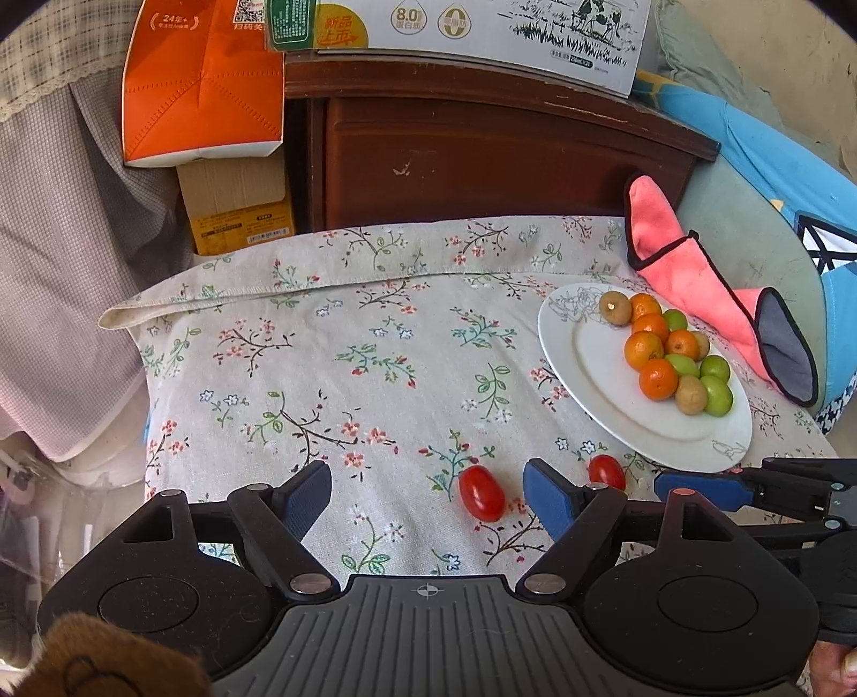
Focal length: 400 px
Tapping the red cherry tomato at (483,497) on its right side as the camera sees it: will that move the red cherry tomato at (483,497) away from the orange at (659,378)?
yes
If you rotated the image a half turn, which side of the orange at (659,378) would the red cherry tomato at (483,497) be on, right or left?
right
